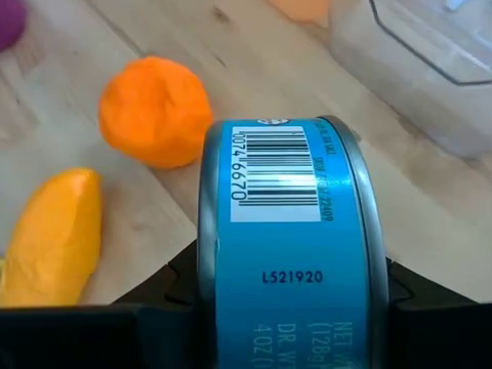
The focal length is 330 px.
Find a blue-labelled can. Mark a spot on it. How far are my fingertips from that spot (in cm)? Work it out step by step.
Where the fingertips would meet: at (275, 238), depth ≈ 10.9 cm
Blue-labelled can: at (292, 246), depth ≈ 5.9 cm
Forward = object depth − fingertip depth = 5.9 − 10.9 = -5.0 cm
Right of the fingertips ≈ -0.2 cm
Down from the fingertips ≈ -0.7 cm
Total distance = √(forward² + right² + down²) = √((-5.0)² + (-0.2)² + (-0.7)²) = 5.1 cm
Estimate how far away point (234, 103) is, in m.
0.259
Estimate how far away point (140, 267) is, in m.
0.241
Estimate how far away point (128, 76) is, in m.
0.212
